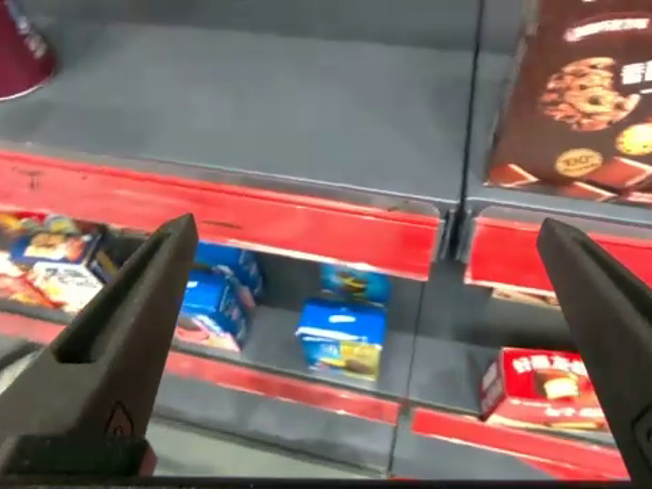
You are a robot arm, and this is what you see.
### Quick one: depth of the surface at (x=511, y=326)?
Approximately 24.5 inches

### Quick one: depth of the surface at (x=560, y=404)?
Approximately 18.2 inches

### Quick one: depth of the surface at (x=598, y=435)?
Approximately 20.7 inches

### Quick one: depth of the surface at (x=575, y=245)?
Approximately 4.3 inches

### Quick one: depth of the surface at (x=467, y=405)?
Approximately 22.4 inches

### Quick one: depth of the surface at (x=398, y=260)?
Approximately 10.1 inches

